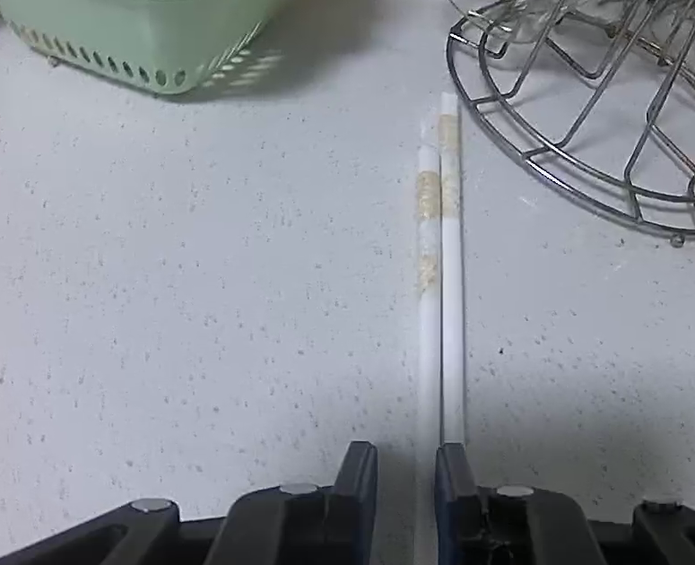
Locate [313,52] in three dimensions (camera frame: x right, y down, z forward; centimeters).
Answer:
(-1.6, -10.0, 28.1)

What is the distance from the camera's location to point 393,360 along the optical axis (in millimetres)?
196

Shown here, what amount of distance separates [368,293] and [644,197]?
13.4cm

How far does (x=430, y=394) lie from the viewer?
19.1 cm

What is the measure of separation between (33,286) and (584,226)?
195 mm

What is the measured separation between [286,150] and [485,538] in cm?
17.4

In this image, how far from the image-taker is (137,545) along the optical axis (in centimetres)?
8.1

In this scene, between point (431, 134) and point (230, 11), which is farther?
point (431, 134)

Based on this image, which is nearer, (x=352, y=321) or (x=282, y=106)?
(x=352, y=321)

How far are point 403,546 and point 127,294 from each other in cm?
10.6

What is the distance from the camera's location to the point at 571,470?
0.183m

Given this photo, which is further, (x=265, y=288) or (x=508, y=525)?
(x=265, y=288)

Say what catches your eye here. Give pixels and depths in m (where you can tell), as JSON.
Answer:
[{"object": "wire rack", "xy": [604, 134]}, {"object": "worktop", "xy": [48, 297], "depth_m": 0.189}]

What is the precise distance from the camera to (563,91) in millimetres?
295

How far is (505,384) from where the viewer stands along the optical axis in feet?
0.648

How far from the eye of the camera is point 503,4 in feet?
0.924

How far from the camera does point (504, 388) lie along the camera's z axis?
0.643ft

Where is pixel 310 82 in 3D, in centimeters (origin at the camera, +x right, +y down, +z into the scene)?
(-1.6, -8.1, 26.7)
